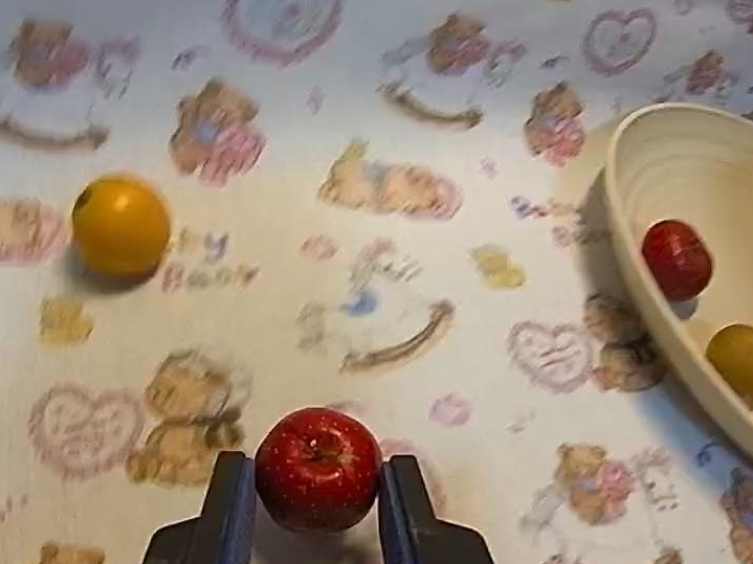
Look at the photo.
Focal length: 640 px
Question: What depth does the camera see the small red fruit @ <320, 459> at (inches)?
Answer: 4.8 in or so.

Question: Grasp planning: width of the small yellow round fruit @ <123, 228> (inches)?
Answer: Approximately 1.1 in.

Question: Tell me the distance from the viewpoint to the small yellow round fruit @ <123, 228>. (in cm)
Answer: Around 16.6 cm.

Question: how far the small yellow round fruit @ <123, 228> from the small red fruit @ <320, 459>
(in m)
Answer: Close to 0.085 m.

